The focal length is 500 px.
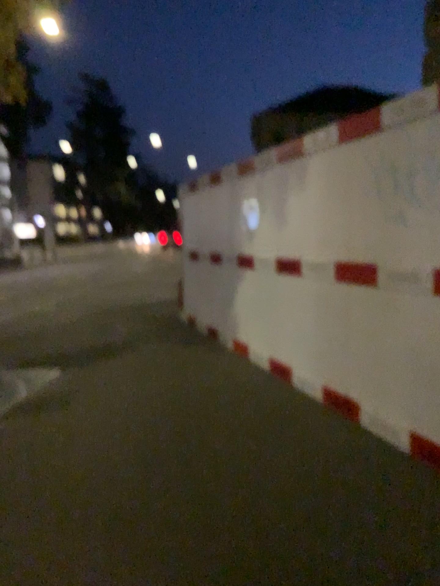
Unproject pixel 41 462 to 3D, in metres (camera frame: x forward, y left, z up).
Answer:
(2.99, 1.06, -1.05)

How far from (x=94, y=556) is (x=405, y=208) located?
2439 millimetres

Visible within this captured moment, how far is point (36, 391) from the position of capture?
4465mm

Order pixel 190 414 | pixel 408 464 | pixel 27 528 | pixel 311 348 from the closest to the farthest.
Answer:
pixel 27 528
pixel 408 464
pixel 190 414
pixel 311 348

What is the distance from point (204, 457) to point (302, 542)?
0.97 m

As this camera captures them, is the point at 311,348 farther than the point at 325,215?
Yes

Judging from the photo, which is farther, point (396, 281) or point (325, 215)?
point (325, 215)

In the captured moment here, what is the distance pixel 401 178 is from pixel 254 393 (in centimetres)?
219

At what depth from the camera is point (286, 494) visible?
8.45ft

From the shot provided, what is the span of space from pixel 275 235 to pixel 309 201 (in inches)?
27.3

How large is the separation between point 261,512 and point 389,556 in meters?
0.61

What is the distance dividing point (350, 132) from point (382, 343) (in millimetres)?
1453

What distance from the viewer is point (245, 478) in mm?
2752

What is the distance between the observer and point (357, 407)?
3.49 meters

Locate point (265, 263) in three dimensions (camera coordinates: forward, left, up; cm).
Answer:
(487, -46, 23)

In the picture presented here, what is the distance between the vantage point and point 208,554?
2.09 m

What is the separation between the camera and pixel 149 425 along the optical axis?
356 centimetres

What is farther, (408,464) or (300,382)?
(300,382)

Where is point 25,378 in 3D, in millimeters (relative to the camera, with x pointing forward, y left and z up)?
(4957, 1925, -906)

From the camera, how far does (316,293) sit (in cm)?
398

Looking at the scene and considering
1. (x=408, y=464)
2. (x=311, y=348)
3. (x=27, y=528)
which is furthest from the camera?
(x=311, y=348)

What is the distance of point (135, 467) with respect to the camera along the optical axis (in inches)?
115

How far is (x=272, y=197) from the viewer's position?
4719 millimetres
